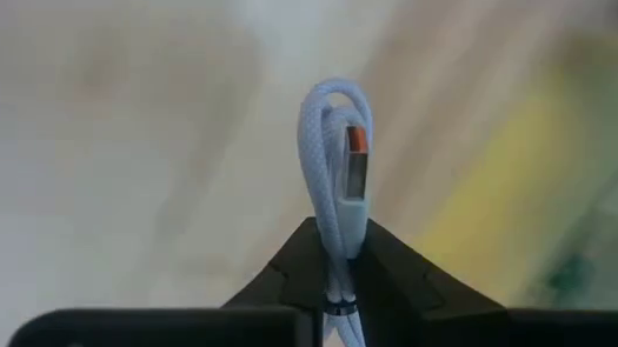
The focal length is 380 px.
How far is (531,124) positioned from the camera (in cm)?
23.3

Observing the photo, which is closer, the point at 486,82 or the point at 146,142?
the point at 146,142

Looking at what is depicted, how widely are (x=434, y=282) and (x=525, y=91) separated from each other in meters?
0.190

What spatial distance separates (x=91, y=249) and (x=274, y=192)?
0.240 ft

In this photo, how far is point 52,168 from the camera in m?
0.119

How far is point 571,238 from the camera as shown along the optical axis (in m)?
0.348

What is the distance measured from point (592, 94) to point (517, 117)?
0.072m

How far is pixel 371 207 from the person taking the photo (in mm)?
200

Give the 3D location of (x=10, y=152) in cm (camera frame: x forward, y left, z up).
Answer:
(11.1, 8.9, 0.6)

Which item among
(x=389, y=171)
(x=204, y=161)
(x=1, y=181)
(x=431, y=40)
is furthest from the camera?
(x=389, y=171)

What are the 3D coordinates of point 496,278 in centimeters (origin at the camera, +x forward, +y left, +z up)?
(31.4, -15.2, -8.5)

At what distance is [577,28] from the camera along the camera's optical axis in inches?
8.31

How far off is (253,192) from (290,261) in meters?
0.086

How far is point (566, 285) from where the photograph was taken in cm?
37.7

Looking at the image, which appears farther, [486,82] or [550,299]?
[550,299]

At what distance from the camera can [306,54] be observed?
14.2 centimetres

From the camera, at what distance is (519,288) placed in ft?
1.139

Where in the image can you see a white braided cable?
[336, 175]
